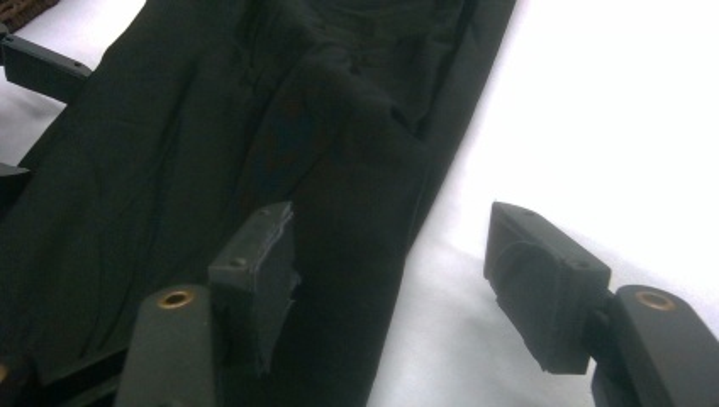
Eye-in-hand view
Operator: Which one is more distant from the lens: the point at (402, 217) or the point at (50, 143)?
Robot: The point at (50, 143)
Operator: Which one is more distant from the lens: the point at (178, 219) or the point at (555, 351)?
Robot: The point at (178, 219)
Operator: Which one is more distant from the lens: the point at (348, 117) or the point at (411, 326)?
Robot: The point at (348, 117)
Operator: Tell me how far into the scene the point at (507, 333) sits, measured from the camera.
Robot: 109 mm
